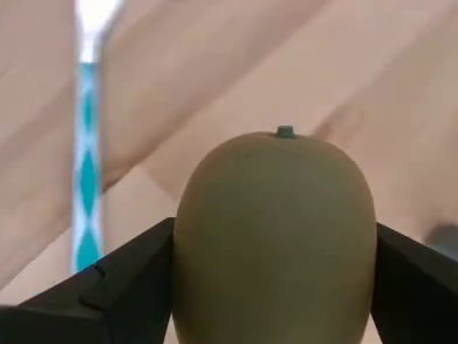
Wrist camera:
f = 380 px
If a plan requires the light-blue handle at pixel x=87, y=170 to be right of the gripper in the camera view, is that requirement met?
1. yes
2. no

2

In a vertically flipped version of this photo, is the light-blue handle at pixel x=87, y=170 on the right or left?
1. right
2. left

2

